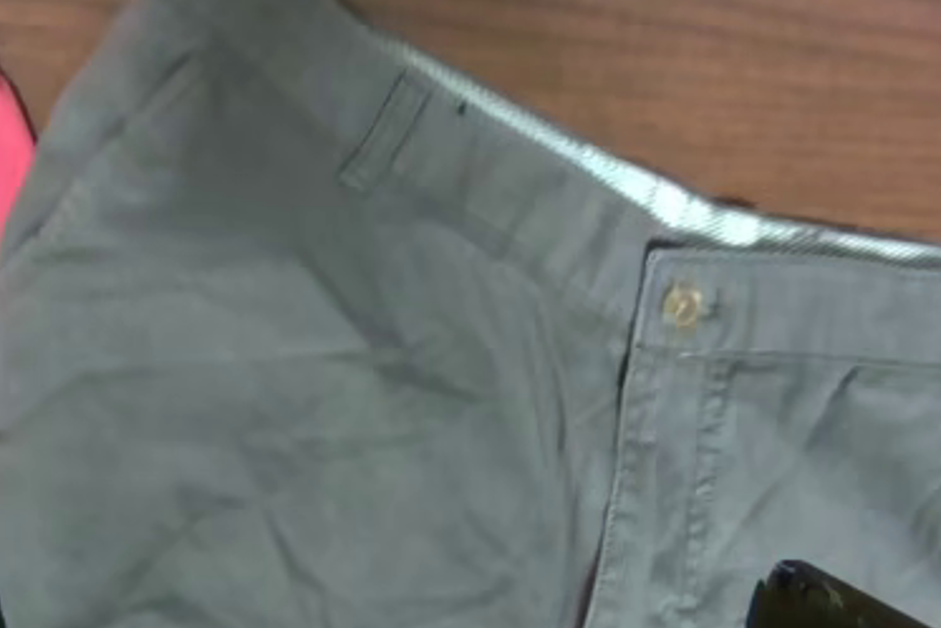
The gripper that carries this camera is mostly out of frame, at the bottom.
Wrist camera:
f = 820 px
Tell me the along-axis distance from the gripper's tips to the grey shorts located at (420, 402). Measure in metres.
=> Approximately 0.183 metres
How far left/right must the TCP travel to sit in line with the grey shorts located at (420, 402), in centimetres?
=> Right 1.5 centimetres
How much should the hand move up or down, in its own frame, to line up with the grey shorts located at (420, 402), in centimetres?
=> Down 8.5 centimetres
